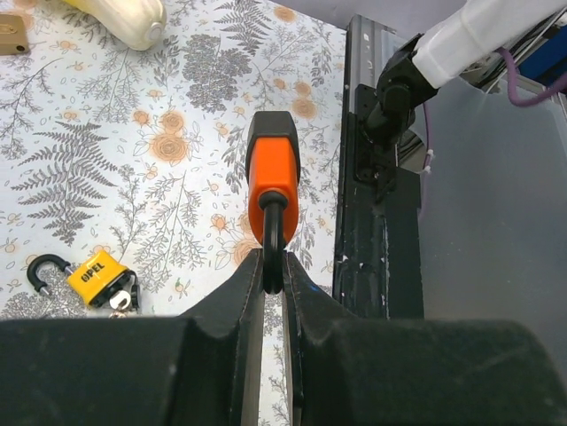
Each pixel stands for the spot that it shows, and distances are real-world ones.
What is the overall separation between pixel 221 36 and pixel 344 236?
1.214ft

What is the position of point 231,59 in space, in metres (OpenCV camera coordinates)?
(-0.070, -0.244, 0.538)

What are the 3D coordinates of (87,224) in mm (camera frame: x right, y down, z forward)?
(-204, 9, 371)

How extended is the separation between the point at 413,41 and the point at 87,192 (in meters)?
0.443

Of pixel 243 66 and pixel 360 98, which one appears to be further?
pixel 360 98

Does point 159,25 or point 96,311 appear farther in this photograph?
point 159,25

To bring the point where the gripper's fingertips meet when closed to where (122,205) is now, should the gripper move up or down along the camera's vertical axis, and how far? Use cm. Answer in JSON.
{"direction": "up", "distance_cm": 3.0}

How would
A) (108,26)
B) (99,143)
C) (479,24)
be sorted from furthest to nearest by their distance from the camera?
1. (108,26)
2. (99,143)
3. (479,24)

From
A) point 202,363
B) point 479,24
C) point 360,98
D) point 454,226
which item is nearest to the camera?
point 202,363

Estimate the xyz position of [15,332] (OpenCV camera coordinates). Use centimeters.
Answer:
(-2.5, 1.1, 3.3)

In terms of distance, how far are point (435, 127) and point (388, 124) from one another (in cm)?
17.8

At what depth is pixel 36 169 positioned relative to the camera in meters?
0.379

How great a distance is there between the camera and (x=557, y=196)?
65.1 centimetres

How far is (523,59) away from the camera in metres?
0.722

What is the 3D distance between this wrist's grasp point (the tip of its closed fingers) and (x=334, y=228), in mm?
325

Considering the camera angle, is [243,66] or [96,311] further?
[243,66]

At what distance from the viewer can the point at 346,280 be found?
44.1 centimetres

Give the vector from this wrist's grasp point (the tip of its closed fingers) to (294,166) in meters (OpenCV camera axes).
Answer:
(0.008, -0.037, -0.013)

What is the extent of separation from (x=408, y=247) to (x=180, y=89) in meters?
0.389

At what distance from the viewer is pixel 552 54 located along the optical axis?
2141mm

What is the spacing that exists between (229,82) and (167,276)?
302mm

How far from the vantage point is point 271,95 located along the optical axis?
0.532 m

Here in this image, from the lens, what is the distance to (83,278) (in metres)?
0.326

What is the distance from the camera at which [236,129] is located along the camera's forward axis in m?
0.484

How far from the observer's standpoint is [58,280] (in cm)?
34.1

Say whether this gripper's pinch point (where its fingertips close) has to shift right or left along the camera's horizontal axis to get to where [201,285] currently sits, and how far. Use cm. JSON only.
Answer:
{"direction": "left", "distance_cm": 8.1}

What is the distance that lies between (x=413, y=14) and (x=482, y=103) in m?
0.226
